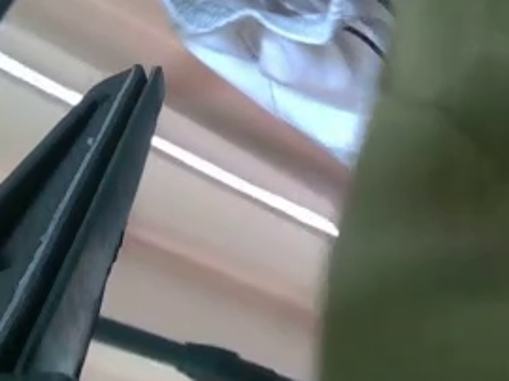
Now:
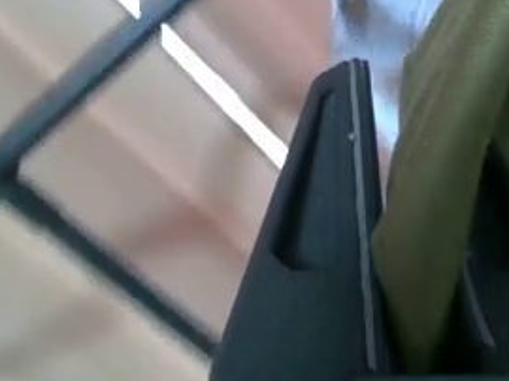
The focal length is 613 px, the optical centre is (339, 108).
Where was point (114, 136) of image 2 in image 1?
out of view
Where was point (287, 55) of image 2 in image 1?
[131, 41]
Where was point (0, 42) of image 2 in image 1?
out of view
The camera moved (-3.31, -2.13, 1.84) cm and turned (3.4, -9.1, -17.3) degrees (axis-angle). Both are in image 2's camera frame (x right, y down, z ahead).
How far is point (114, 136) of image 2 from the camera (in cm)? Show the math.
Same point in image 1: out of view, so can't triangulate
Depth ≈ 57.1 cm
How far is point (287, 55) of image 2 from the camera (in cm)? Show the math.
Same point in image 1: (131, 41)
Lens distortion: small
With the camera's turn undone = (131, 41) rotated by (-3.4, 9.1, 17.3) degrees = (257, 37)
Parallax in x = 257 − 287 = -30 px
Pixels from centre = 257 − 339 = -82 px
Depth = (focal length × move right − pixels from centre × move ahead) / parallax = (613 × (-3.31) − (-82) × 1.84) / (-30) = (-2029.03 − (-150.88)) / (-30) = -1878.15 / (-30) = 62.6 cm
